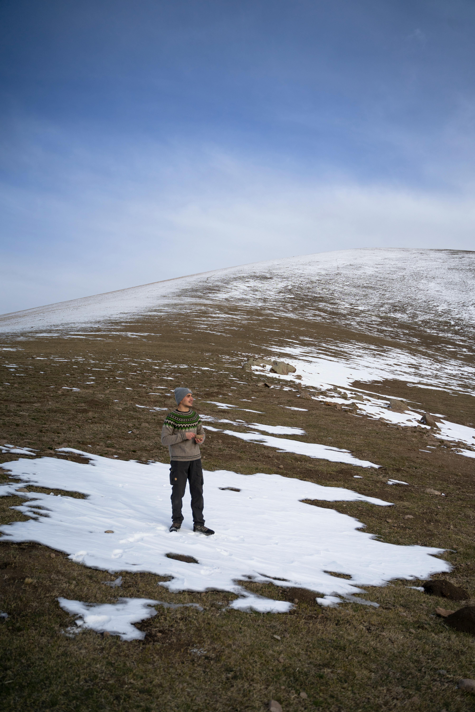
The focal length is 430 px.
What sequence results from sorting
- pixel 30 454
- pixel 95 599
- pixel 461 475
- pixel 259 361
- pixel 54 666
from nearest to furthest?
pixel 54 666, pixel 95 599, pixel 30 454, pixel 461 475, pixel 259 361

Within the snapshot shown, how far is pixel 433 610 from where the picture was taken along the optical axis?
5289 mm

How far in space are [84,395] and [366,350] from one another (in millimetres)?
33513

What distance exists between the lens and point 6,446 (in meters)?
9.52

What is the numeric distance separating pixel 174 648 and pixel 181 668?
0.27 m

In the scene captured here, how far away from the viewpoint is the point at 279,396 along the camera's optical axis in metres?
21.2

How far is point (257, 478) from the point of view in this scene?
10.3m

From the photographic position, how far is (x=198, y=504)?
669 centimetres

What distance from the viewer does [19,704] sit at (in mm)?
3023

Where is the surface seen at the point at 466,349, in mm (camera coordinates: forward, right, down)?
(54406, 29054, -838)

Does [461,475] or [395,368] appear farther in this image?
[395,368]

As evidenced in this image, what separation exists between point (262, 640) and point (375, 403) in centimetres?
2053

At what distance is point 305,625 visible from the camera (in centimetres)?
459

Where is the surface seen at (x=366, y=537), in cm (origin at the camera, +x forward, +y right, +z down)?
(762, 230, 323)

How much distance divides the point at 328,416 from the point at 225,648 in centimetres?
1542

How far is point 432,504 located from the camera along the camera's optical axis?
9891mm

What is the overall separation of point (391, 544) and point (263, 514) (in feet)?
7.55

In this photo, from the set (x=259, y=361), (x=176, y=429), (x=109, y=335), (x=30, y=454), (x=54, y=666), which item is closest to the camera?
(x=54, y=666)

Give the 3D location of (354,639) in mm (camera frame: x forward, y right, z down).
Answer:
(4441, 1211, 2945)

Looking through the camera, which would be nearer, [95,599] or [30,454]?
[95,599]

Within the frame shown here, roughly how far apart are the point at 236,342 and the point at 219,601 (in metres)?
31.2

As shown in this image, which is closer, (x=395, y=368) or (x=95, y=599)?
(x=95, y=599)

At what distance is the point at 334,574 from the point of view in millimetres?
6062
